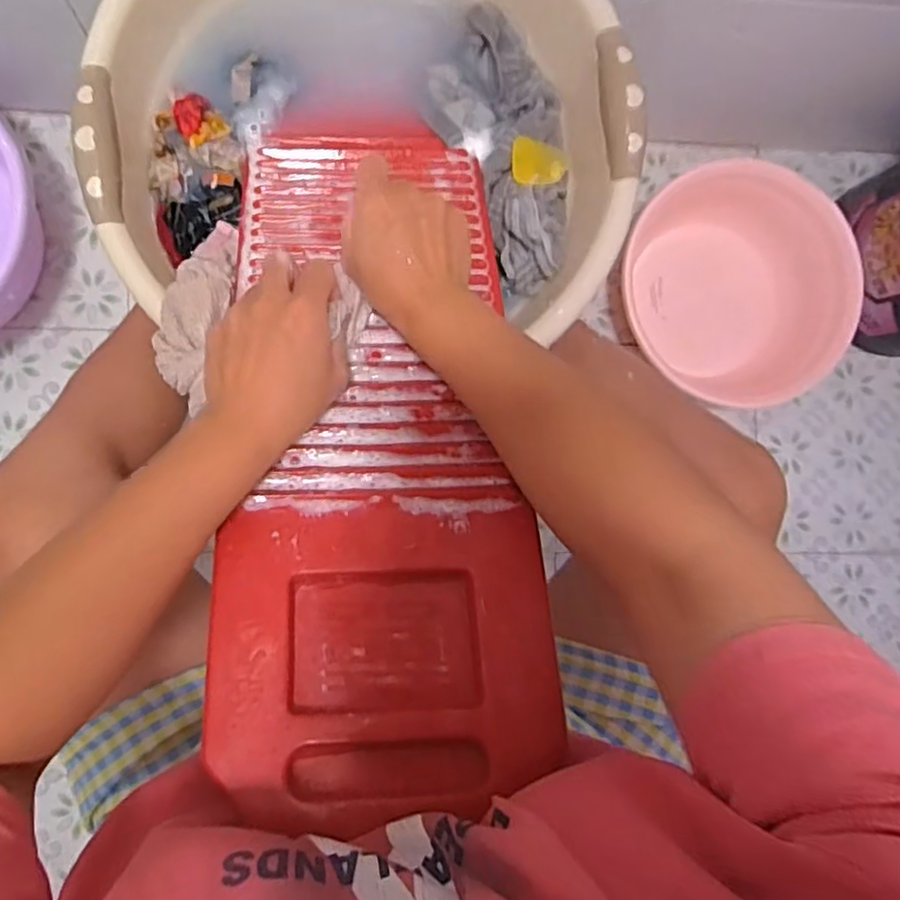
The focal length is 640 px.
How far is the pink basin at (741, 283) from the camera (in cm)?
88.3
